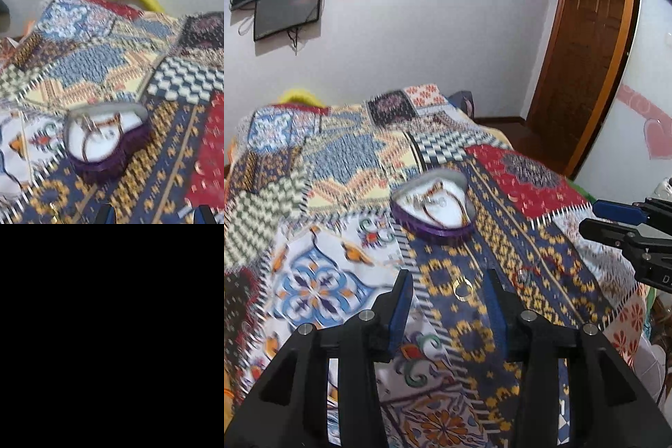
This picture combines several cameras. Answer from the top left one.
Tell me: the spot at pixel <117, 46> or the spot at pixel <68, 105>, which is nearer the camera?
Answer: spot at pixel <68, 105>
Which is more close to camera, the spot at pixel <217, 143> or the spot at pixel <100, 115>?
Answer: spot at pixel <217, 143>
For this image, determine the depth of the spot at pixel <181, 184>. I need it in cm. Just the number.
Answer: 21.5
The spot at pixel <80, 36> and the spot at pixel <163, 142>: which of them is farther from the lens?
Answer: spot at pixel <80, 36>
